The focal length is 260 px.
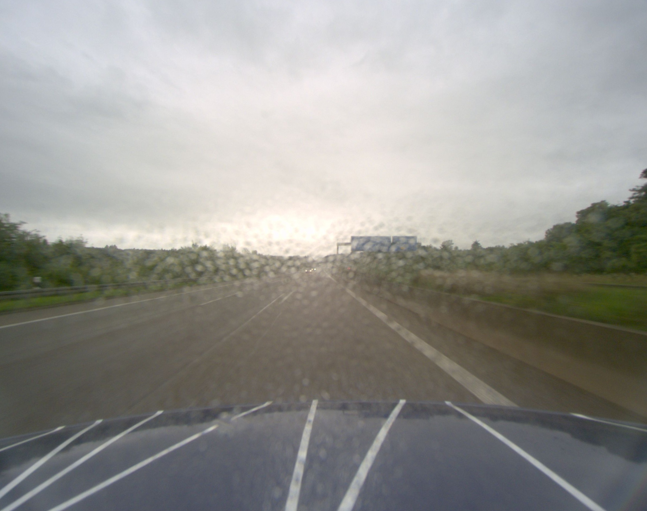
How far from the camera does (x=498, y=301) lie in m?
5.35

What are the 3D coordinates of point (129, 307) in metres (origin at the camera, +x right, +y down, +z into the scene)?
(-9.15, 2.44, 11.77)

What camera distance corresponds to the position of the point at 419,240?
6221cm

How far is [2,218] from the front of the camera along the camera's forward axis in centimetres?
1622

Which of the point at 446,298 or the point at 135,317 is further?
the point at 135,317

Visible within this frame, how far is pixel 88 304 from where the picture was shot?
13.1 metres

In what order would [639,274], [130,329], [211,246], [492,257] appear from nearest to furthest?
1. [130,329]
2. [639,274]
3. [211,246]
4. [492,257]

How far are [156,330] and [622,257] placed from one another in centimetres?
4297

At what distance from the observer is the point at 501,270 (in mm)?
41074

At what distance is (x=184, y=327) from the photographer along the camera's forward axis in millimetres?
7495

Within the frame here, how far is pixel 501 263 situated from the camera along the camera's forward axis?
45.4 metres

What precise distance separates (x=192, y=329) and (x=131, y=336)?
1426 mm

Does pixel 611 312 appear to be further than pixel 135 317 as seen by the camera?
No

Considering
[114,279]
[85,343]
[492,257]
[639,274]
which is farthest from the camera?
[492,257]

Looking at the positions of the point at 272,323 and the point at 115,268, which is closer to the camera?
the point at 272,323

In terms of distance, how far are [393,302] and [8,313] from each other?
1533 cm

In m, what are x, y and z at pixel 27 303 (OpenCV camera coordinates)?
(-15.03, 2.44, 12.55)

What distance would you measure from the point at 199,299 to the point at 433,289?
39.7ft

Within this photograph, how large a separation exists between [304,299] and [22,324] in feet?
34.2

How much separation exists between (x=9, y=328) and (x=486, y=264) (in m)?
58.6

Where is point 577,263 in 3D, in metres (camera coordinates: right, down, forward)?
(29.47, 0.94, 30.89)

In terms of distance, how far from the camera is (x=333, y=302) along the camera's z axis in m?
11.8

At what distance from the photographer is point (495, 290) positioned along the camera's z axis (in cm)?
524
